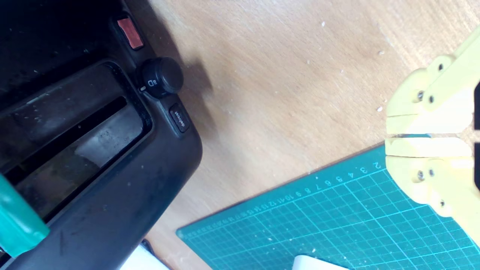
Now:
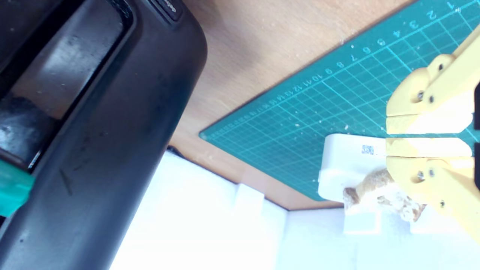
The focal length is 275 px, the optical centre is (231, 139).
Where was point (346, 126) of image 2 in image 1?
[314, 250]
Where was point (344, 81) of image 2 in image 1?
[311, 206]
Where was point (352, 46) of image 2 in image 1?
[317, 177]
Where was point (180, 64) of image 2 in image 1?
[178, 165]
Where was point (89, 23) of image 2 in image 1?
[120, 124]
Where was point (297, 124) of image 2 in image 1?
[270, 238]
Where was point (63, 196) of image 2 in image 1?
[53, 255]
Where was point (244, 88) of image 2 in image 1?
[227, 194]
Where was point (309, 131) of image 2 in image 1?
[280, 248]
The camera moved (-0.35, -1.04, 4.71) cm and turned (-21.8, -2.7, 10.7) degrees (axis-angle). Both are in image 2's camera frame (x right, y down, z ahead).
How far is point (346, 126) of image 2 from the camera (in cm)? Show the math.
Same point in image 1: (314, 250)
Lens distortion: small
With the camera's turn undone = (314, 250) rotated by (21.8, 2.7, -10.7) degrees = (331, 124)
Parallax in x = 331 − 346 = -15 px
Pixels from centre = 331 − 231 = 100 px
Depth = (focal length × move right − pixels from centre × move ahead) ÷ parallax = (275 × (-0.35) − 100 × 4.71) ÷ (-15) = (-96.25 − 471) ÷ (-15) = -567.25 ÷ (-15) = 37.8 cm
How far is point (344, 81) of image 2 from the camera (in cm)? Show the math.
Same point in image 1: (311, 206)
Lens distortion: small
With the camera's turn undone = (311, 206) rotated by (21.8, 2.7, -10.7) degrees = (326, 83)
Parallax in x = 326 − 344 = -18 px
Pixels from centre = 326 − 231 = 95 px
Depth = (focal length × move right − pixels from centre × move ahead) ÷ parallax = (275 × (-0.35) − 95 × 4.71) ÷ (-18) = (-96.25 − 447.45) ÷ (-18) = -543.7 ÷ (-18) = 30.2 cm
